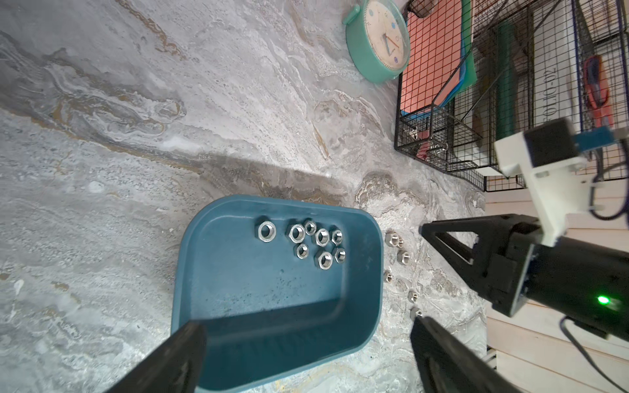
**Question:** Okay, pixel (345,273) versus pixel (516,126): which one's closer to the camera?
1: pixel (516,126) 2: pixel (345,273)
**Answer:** 2

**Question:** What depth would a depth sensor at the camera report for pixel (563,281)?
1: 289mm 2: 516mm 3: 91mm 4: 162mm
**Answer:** 4

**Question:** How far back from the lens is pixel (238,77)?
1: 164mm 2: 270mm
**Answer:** 2

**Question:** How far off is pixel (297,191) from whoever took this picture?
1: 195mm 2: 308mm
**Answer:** 2

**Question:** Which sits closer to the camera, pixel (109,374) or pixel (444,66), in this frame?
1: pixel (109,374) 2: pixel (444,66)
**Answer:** 1

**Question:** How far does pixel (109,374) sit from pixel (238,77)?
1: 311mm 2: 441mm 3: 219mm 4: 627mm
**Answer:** 1

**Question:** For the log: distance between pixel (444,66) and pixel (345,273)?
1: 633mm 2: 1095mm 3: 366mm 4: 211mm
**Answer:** 3

